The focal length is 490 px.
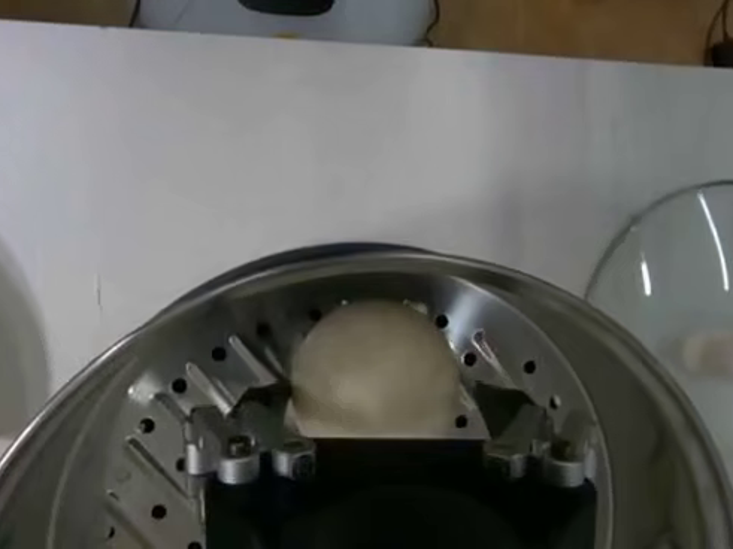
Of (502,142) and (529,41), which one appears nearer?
(502,142)

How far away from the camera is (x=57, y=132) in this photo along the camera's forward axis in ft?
1.10

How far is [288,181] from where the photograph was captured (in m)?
0.37

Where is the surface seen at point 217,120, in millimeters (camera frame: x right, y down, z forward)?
(-109, -113, 355)

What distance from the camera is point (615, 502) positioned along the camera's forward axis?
10.24 inches

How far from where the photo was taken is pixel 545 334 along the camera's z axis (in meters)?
0.25

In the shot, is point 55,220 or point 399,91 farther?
point 399,91

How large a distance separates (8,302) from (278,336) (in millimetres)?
235

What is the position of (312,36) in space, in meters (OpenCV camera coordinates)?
(-0.093, -0.410, 0.841)

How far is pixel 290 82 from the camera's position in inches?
14.34

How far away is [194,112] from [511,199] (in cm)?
25.4

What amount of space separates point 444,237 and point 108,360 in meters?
0.28

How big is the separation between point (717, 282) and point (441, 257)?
1.297 feet

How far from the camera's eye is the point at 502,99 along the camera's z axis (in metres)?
0.40

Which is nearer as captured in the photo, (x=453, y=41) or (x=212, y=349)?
(x=212, y=349)

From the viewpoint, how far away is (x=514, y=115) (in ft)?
1.31

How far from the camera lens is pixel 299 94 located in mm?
366

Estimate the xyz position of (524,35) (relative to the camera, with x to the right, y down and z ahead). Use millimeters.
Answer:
(361, -547, 1118)

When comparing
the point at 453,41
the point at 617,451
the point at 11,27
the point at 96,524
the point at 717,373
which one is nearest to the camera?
the point at 96,524

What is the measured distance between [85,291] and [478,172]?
12.18 inches

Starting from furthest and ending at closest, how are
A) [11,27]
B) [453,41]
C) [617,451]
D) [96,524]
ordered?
[453,41] → [11,27] → [617,451] → [96,524]

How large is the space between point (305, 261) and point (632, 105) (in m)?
0.38

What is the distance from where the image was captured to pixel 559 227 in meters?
0.41
